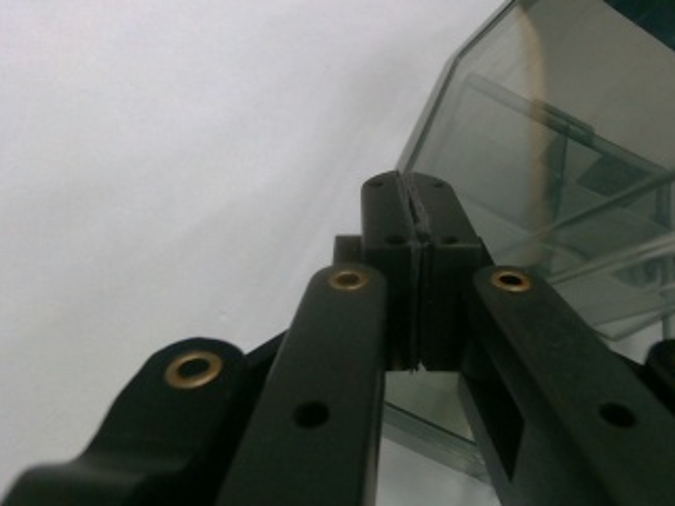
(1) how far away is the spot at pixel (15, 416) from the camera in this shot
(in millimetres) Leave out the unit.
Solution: 161
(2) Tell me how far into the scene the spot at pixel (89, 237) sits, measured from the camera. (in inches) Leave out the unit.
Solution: 7.9
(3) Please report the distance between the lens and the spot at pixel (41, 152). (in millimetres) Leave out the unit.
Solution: 215
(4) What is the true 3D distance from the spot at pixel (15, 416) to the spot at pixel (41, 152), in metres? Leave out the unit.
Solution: 0.116
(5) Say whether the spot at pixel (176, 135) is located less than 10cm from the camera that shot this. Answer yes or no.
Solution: No.
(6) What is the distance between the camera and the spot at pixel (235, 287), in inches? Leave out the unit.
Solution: 7.9
